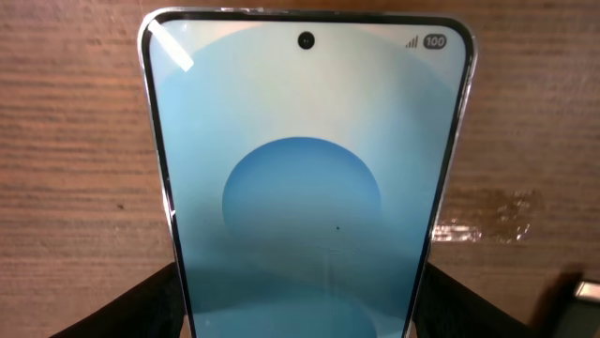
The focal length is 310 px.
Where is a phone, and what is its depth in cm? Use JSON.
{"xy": [307, 101], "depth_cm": 6.7}
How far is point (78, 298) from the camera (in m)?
0.100
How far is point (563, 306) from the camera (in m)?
0.099
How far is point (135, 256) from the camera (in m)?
0.094
